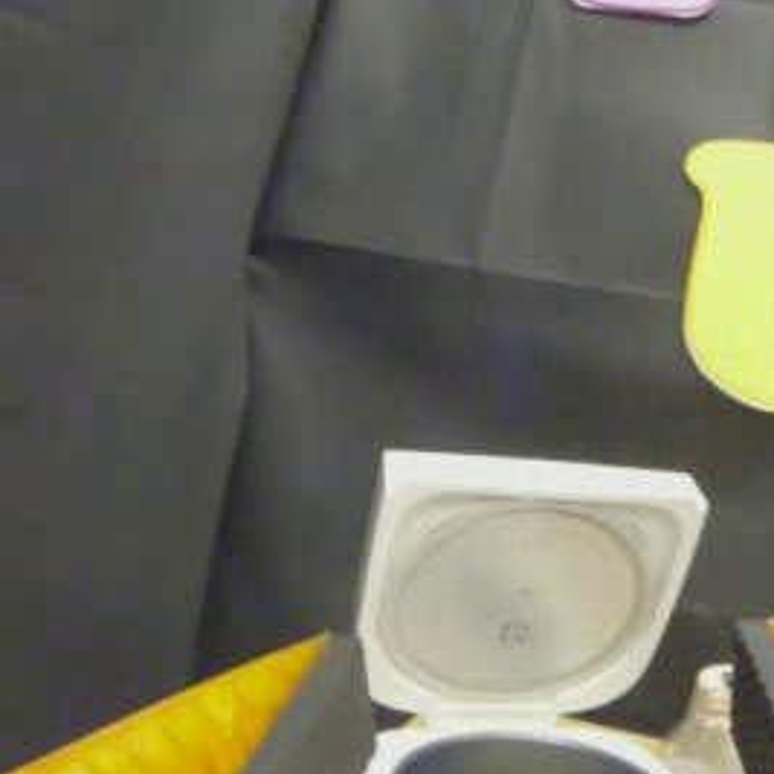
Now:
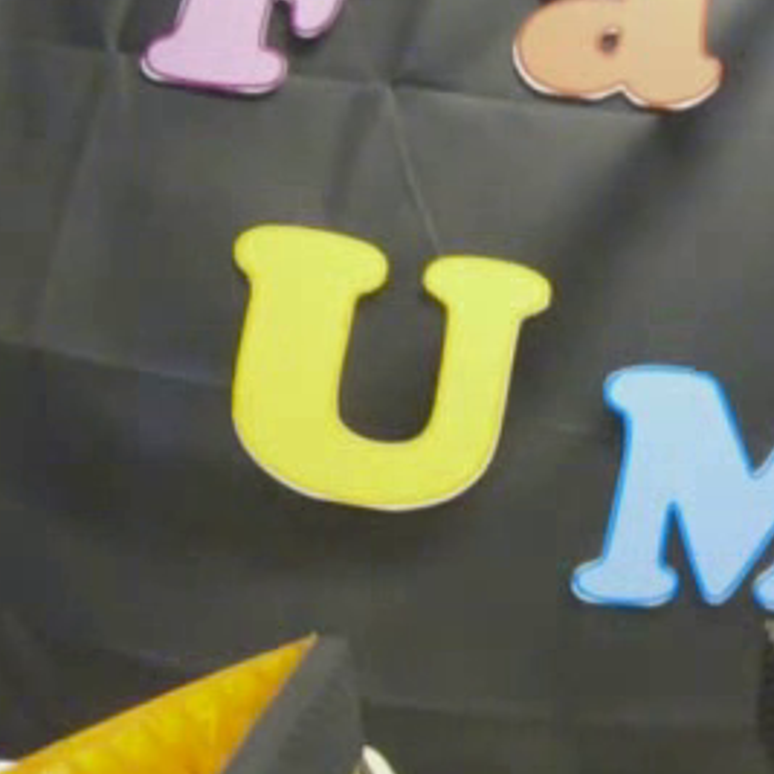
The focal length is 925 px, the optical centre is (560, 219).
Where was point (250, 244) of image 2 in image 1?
[700, 159]
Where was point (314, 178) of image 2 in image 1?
[756, 96]
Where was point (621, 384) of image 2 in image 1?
out of view
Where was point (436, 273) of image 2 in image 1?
out of view
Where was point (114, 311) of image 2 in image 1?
[559, 230]
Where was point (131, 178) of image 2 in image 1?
[569, 102]
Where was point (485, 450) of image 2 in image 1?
out of view
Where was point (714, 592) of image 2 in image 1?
out of view
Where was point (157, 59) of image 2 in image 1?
out of view
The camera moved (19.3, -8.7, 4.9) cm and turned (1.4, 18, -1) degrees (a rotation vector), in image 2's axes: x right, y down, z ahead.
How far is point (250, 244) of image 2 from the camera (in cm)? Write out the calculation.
Same point in image 1: (700, 159)
Lens distortion: too large to triangulate
Depth by eye ≈ 107.9 cm
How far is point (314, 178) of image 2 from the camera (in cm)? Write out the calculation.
Same point in image 1: (756, 96)
Lens distortion: too large to triangulate
Depth by eye ≈ 111.5 cm
